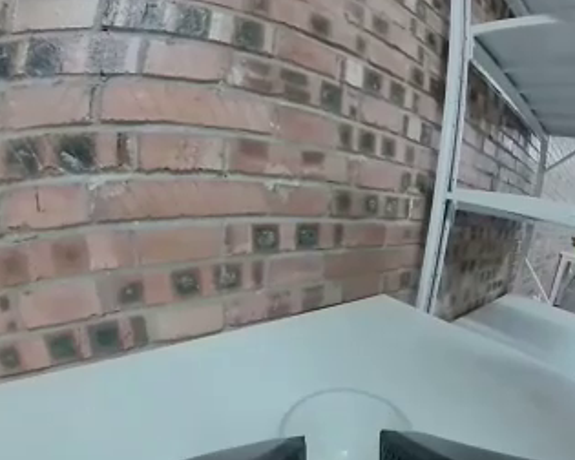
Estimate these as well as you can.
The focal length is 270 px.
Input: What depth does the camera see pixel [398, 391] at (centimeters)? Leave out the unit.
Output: 27.5
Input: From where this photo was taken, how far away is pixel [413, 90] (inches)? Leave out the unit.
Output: 22.3
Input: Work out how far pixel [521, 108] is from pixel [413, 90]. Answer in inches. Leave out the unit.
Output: 25.7
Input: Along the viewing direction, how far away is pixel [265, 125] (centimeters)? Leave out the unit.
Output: 42.5
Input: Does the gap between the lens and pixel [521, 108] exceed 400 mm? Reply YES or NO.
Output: YES
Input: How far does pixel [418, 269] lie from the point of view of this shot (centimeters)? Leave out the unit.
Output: 67.7
